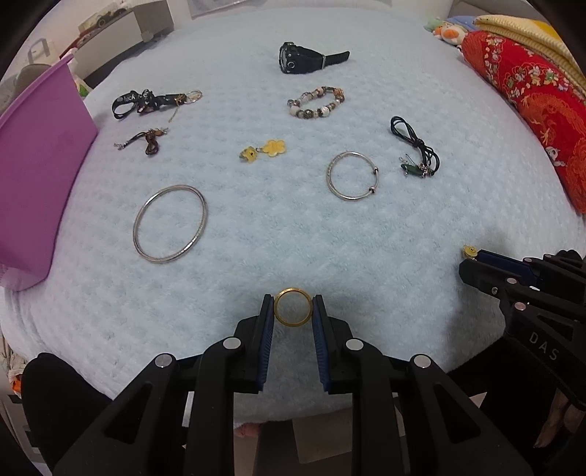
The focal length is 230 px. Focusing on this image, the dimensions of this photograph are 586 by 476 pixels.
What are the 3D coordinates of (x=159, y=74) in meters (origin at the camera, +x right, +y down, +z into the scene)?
(-0.301, -0.382, 0.325)

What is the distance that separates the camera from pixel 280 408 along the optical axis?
0.118 m

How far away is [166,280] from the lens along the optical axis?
0.145 metres

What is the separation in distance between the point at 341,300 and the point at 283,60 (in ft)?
1.082

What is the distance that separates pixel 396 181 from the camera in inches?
6.75

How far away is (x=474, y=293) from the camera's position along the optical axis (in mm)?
133

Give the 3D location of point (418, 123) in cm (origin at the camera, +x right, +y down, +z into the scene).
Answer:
(14.7, -14.3, 20.6)

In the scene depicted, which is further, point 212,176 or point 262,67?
point 262,67

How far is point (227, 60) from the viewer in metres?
0.303

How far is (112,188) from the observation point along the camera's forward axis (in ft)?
0.613

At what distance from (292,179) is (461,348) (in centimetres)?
19.2

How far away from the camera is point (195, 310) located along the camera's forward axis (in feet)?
0.447

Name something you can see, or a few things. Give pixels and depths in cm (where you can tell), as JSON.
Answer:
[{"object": "soft blue blanket", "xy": [256, 227], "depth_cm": 15.8}, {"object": "gold ring", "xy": [293, 307]}, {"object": "red flowery cushion", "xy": [530, 102]}, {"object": "black ribbon keychain", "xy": [146, 100], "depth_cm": 24.6}, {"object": "purple bin", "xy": [37, 175]}, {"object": "chunky beaded bracelet", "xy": [316, 102]}]

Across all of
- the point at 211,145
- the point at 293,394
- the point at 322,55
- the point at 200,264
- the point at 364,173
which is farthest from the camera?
the point at 322,55

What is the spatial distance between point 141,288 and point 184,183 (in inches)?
3.85

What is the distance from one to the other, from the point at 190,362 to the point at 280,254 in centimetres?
9.2

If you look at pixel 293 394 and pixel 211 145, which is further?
pixel 211 145

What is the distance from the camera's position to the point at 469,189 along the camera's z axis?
0.551ft
